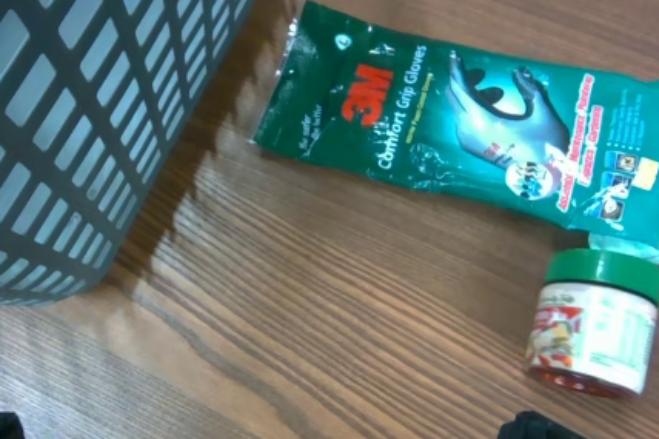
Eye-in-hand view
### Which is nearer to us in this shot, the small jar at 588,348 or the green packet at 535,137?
The small jar

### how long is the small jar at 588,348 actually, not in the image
3.9 inches

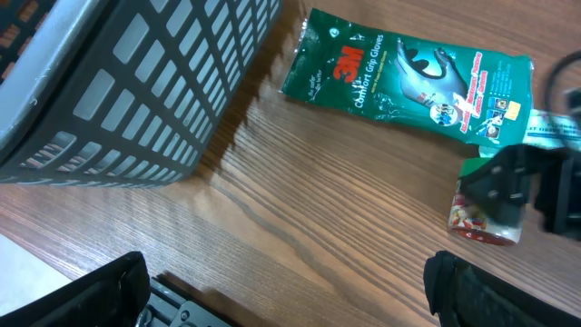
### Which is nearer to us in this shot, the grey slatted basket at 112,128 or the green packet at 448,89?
The grey slatted basket

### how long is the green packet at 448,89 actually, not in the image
11.7 inches

